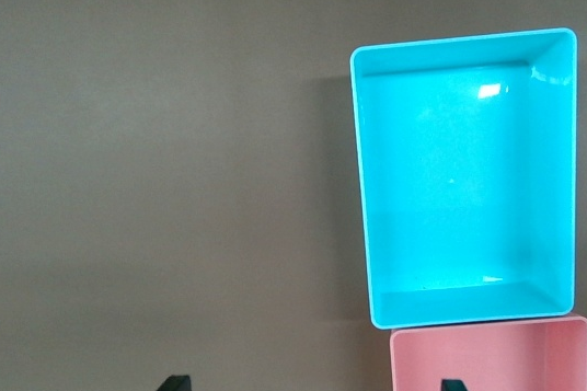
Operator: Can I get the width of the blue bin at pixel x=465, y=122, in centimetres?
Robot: About 25.9 cm
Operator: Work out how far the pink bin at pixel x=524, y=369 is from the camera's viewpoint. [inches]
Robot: About 24.0 in
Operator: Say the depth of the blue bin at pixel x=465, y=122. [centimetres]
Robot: About 56.3 cm
